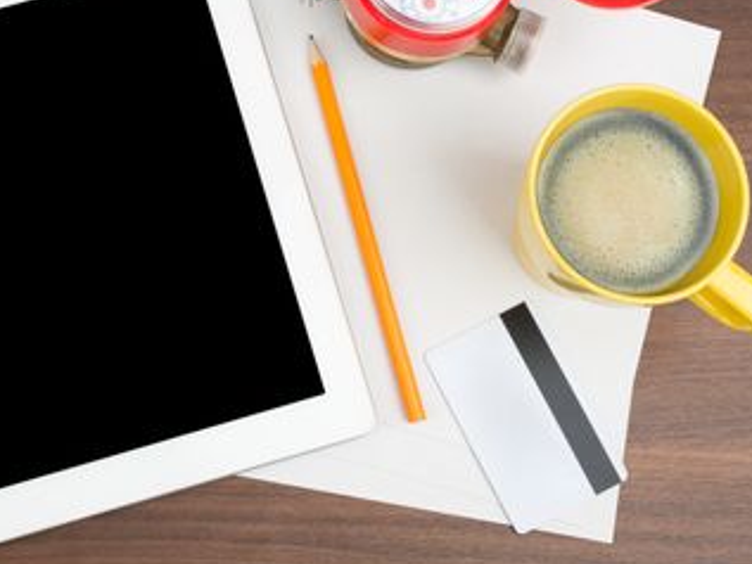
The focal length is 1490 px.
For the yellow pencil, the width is 0.8 cm.
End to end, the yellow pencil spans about 17.1 cm.
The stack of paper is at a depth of 65.6 cm.
